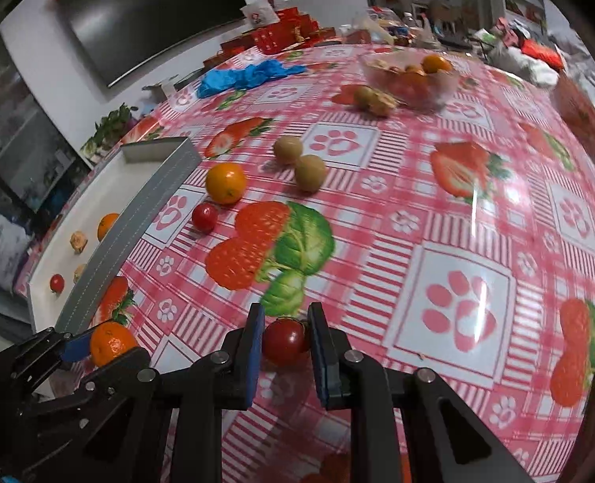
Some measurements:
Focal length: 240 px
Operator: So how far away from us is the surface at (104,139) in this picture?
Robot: approximately 1177 mm
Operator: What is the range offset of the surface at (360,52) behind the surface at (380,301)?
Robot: approximately 267 mm
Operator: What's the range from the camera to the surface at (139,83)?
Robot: approximately 1299 mm
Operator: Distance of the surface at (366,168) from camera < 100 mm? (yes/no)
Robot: no
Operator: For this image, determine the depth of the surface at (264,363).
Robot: approximately 119 mm
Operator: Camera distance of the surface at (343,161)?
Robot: approximately 195 mm
